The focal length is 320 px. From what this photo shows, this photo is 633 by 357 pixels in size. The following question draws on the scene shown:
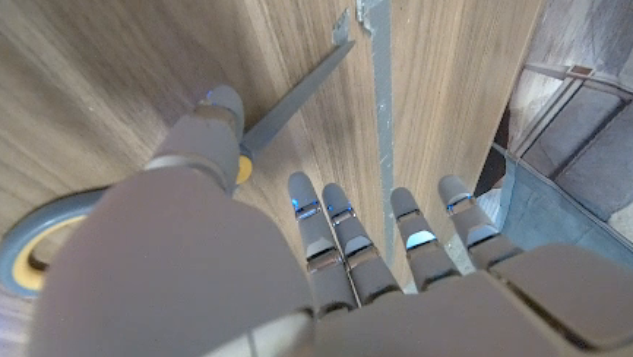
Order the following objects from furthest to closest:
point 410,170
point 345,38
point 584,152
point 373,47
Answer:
1. point 584,152
2. point 410,170
3. point 373,47
4. point 345,38

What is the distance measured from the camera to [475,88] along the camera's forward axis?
0.379 meters

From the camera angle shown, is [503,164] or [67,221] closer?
[67,221]

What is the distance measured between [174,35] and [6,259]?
0.351 ft

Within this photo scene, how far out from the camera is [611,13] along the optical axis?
0.354m

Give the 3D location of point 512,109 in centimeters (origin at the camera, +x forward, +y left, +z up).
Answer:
(49.6, -30.0, 9.6)

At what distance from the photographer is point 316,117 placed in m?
0.221

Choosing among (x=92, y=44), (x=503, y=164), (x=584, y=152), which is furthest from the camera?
(x=503, y=164)

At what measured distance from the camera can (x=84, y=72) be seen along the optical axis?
0.412 ft

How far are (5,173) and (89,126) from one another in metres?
0.032

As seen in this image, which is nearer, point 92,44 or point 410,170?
point 92,44

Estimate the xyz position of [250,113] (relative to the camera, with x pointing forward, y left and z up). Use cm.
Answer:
(18.4, 3.6, 3.2)

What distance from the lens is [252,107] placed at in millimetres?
182

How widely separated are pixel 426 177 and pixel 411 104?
0.503ft

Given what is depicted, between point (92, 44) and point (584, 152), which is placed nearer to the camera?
point (92, 44)

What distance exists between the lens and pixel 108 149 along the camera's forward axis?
0.474 ft

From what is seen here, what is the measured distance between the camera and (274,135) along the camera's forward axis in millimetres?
198

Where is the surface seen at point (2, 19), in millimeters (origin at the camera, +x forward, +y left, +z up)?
(106, 94, 43)

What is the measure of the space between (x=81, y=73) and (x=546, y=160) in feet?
1.901

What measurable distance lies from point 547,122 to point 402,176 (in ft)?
0.836

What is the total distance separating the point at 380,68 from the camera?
240mm

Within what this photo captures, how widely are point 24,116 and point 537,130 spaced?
562 millimetres

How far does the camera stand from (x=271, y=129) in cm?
19.2
